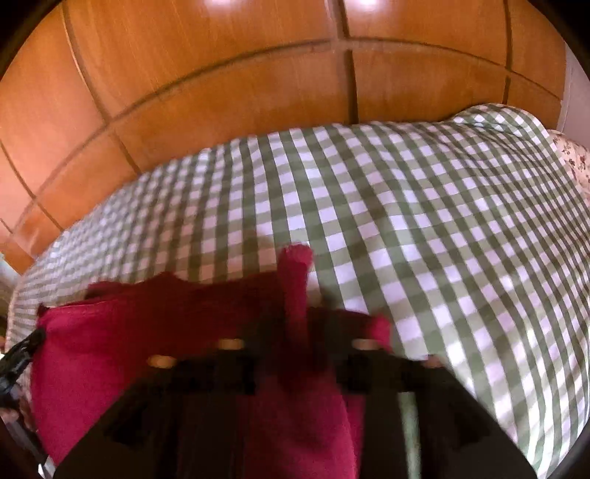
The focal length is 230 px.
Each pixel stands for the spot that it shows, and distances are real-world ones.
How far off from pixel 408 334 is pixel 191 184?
29.8cm

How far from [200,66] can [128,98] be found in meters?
0.14

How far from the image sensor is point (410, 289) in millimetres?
143

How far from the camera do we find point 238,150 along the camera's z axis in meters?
0.29

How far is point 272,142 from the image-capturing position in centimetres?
27.3

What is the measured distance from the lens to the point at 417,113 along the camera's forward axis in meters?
0.33

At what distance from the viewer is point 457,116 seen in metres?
0.27

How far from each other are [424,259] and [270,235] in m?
0.13

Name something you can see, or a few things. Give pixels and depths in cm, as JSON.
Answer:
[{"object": "green-white gingham bed", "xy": [406, 221], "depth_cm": 18.2}]

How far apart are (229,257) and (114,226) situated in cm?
24.4

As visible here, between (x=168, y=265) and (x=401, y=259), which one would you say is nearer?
(x=401, y=259)

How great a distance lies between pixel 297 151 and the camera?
0.838 ft

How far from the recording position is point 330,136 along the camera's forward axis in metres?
0.26

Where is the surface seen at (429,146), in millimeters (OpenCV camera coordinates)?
(165, -124, 230)

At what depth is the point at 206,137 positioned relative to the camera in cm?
33.6

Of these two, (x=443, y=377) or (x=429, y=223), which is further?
(x=429, y=223)

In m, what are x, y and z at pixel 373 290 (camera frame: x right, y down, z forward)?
(0.053, 0.031, 0.149)

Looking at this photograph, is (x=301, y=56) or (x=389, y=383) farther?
(x=301, y=56)
